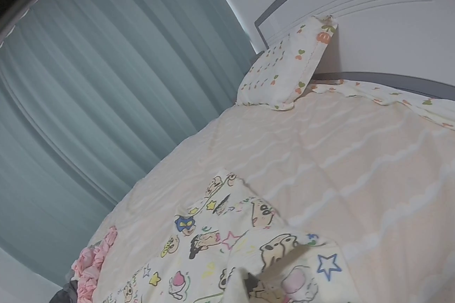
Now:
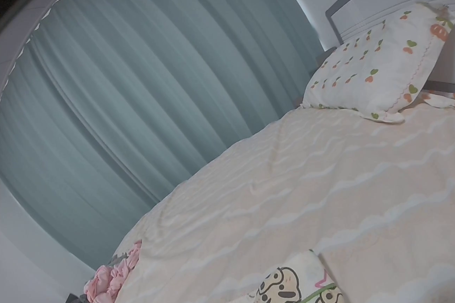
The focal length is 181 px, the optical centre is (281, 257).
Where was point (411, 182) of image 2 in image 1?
[276, 138]
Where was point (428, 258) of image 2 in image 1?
[271, 160]
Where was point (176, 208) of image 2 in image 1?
[141, 195]
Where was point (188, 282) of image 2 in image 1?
[166, 214]
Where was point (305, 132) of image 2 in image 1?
[234, 124]
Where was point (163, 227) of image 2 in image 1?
[133, 209]
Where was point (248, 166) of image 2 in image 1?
[196, 153]
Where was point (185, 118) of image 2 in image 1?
[137, 123]
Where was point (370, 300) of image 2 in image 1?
[247, 178]
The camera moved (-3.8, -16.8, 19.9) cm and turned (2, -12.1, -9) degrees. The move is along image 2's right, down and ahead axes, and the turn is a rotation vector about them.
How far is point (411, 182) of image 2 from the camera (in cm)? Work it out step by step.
Match in image 1: (276, 138)
Lens distortion: too large to triangulate
Depth ≈ 17.1 cm
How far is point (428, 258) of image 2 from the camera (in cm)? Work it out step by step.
Match in image 1: (271, 160)
Lens distortion: too large to triangulate
Depth ≈ 11.8 cm
